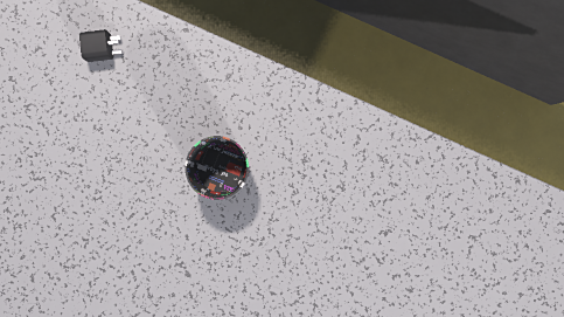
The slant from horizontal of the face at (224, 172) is 0°.
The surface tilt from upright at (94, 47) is 88°.
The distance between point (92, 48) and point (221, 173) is 0.279 m.
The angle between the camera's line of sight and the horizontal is 88°.
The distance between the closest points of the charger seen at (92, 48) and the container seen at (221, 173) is 0.200 m.
